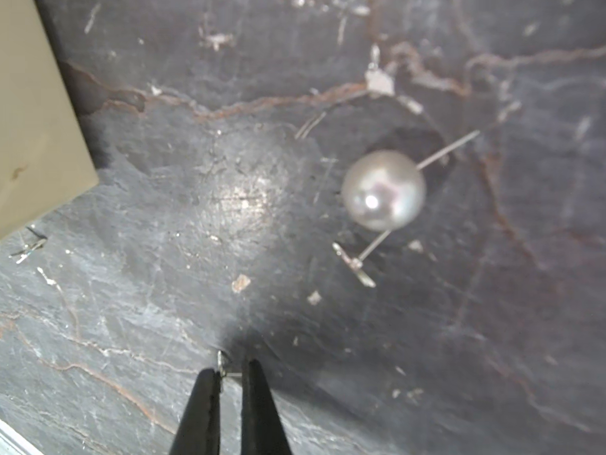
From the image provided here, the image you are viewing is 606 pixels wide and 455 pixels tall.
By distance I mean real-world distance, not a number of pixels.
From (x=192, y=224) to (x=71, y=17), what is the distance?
0.181 ft

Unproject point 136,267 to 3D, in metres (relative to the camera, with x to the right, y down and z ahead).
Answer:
(-0.050, 0.011, 0.094)

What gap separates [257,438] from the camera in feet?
0.231

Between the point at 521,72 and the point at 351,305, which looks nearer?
the point at 521,72

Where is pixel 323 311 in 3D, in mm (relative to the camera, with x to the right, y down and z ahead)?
(4, 19, 88)

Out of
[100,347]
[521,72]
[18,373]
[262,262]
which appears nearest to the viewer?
[521,72]

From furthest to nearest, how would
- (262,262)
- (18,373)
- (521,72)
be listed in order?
(18,373) > (262,262) > (521,72)

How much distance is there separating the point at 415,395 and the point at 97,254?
9.4 centimetres

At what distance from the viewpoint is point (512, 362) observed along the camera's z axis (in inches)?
3.31

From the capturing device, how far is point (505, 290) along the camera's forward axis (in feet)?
0.256

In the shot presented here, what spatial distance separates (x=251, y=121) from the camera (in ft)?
0.234

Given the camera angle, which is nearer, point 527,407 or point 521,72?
point 521,72

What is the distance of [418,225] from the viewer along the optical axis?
75mm

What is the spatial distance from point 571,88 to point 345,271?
4.8 cm

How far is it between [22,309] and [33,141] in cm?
8.8

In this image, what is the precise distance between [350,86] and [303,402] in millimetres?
80

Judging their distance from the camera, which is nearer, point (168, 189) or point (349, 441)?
point (168, 189)

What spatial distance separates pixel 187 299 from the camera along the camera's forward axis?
0.095 metres

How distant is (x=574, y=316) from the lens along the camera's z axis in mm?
78

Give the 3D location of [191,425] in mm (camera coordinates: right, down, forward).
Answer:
(-24, 39, 71)

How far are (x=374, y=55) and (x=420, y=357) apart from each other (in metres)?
0.063

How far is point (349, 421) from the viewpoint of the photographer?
10.1 centimetres

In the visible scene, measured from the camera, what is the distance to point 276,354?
0.316 feet
